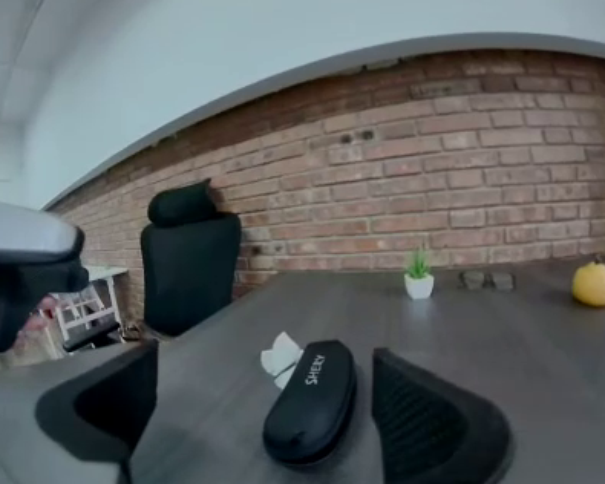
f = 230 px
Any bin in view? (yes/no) no
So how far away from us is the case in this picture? 18.8cm
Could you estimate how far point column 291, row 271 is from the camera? 85.2cm
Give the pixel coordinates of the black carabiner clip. no black carabiner clip in view
